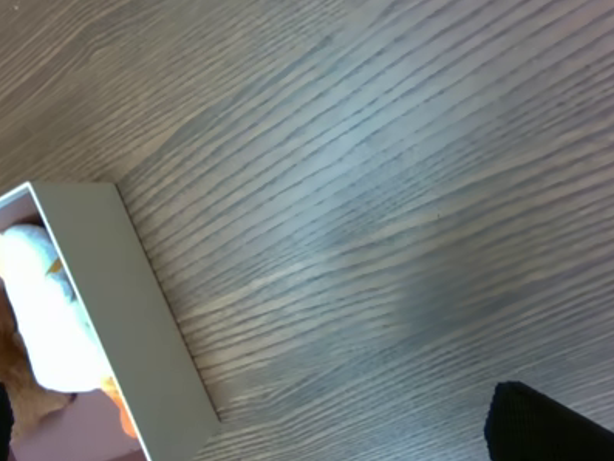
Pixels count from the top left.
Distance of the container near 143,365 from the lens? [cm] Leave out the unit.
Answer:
29.2
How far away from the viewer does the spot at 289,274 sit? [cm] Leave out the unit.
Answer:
33.8
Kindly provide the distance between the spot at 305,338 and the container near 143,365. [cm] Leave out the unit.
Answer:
10.8
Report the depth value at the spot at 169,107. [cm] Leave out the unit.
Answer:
34.4
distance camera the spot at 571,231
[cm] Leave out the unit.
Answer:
30.8
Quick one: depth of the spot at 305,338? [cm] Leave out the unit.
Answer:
33.9
